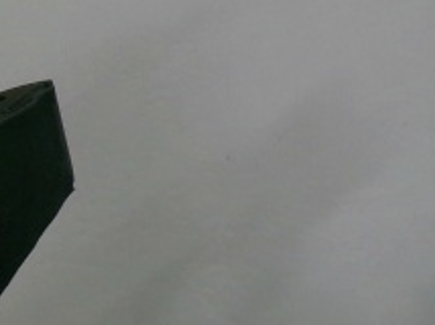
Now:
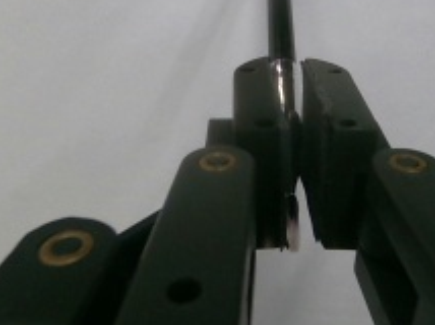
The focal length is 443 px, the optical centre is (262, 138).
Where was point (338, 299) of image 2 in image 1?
[387, 42]
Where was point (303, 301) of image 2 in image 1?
[363, 35]
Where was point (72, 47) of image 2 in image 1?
out of view
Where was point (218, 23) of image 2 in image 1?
out of view
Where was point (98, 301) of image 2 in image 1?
on the gripper
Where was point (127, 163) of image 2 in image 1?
out of view
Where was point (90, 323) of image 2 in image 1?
on the gripper
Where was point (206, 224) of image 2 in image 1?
on the gripper
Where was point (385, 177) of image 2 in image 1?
on the gripper
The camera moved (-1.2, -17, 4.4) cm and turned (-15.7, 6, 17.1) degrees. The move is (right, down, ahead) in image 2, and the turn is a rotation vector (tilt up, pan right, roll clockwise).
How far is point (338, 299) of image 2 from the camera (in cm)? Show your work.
Match in image 1: (387, 42)
Lens distortion: small
Without the rotation = (387, 42) rotated by (15.7, -6, -17.1) degrees = (294, -122)
Shift in y = -122 − 299 = -421 px
Pixels from centre = -122 − 138 = -260 px
Depth = (focal length × move down − pixels from centre × move ahead) ÷ shift = (443 × (-17) − (-260) × 4.4) ÷ (-421) = (-7531 − (-1144)) ÷ (-421) = -6387 ÷ (-421) = 15.2 cm
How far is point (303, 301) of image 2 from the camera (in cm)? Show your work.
Match in image 1: (363, 35)
Lens distortion: small
Without the rotation = (363, 35) rotated by (15.7, -6, -17.1) degrees = (267, -123)
Shift in y = -123 − 301 = -424 px
Pixels from centre = -123 − 138 = -261 px
Depth = (focal length × move down − pixels from centre × move ahead) ÷ shift = (443 × (-17) − (-261) × 4.4) ÷ (-424) = (-7531 − (-1148.4)) ÷ (-424) = -6382.6 ÷ (-424) = 15.1 cm
